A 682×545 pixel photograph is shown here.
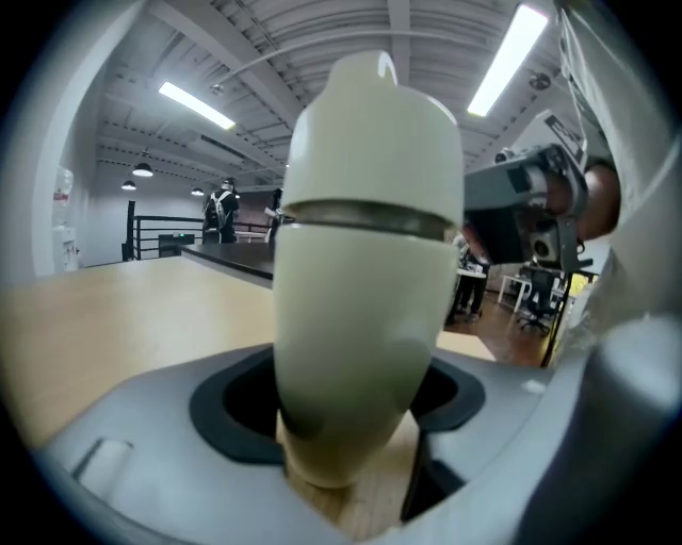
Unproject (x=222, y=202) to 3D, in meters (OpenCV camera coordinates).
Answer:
(-1.574, -0.861, 1.738)

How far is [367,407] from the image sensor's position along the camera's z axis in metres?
0.063

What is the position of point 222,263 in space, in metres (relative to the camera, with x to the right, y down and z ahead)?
(-0.491, -0.019, 0.569)

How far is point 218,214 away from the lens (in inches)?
68.22

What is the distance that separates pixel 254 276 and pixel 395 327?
57.7cm

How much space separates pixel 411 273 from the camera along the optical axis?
0.183 feet

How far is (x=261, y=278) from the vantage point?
522mm

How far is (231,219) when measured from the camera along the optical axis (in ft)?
6.270

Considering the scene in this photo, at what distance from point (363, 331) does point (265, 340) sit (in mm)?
224

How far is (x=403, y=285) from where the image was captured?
2.21 inches

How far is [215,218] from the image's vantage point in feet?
5.756

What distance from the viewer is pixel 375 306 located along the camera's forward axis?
0.186 ft

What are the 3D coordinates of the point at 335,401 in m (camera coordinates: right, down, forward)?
(-0.003, 0.063, 0.062)

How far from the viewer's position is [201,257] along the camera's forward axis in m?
0.614
